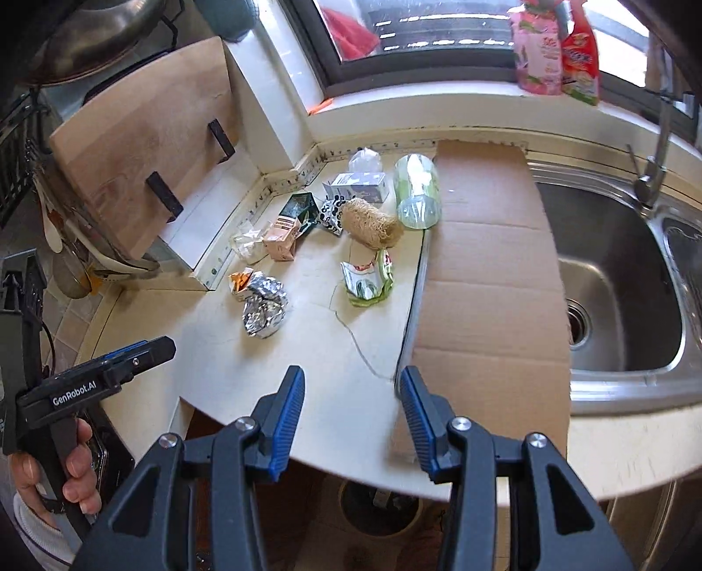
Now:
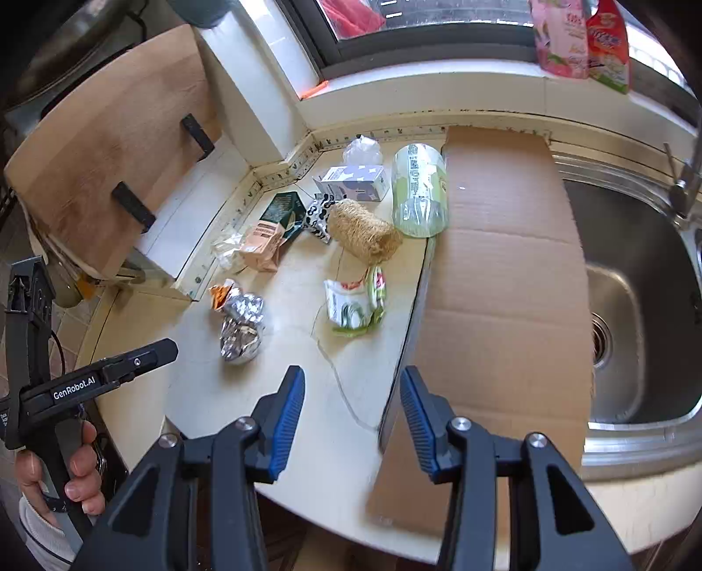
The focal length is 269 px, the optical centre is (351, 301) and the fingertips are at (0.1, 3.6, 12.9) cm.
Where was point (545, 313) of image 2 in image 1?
[524, 281]
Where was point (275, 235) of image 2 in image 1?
[294, 227]
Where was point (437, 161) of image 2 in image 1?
[431, 168]
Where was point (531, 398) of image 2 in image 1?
[519, 344]
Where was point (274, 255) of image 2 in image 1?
[292, 245]
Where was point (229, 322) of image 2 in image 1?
[252, 301]
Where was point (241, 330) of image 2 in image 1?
[266, 306]
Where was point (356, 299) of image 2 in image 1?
[367, 278]
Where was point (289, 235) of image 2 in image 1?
[304, 230]
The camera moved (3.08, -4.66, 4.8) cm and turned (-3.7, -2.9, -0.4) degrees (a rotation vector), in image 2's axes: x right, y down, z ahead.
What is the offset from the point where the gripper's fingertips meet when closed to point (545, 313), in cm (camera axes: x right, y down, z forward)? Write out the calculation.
Same point in image 1: (524, 281)
Lens distortion: too large to triangulate
Depth: about 18.9 cm
Right of the camera: about 16.8 cm
Down from the camera: about 1.1 cm
Offset = (right, down, depth) - fingertips = (16.8, 1.1, 18.9) - (0.1, 3.6, 12.9) = (16.7, -2.5, 6.0) cm
Between the fingers? no
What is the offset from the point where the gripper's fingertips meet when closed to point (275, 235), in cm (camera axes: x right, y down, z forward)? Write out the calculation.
Same point in image 1: (294, 227)
Lens distortion: small
Without the rotation = (294, 227) rotated by (3.7, 2.9, 0.4) degrees = (308, 208)
Disparity in x = 308 - 275 = 33 px
Pixels from centre = 308 - 351 = -43 px
Depth = (focal length * move right - pixels from centre * move ahead) / disparity = (269 * 3.08 - (-43) * 4.8) / 33 = (828.52 - (-206.4)) / 33 = 1034.92 / 33 = 31.4 cm
Right of the camera: about -9.4 cm
Down from the camera: about -8.1 cm
Offset = (right, down, depth) - fingertips = (-9.4, -8.1, 31.4) - (0.1, 3.6, 12.9) = (-9.5, -11.7, 18.5) cm
Between the fingers? no
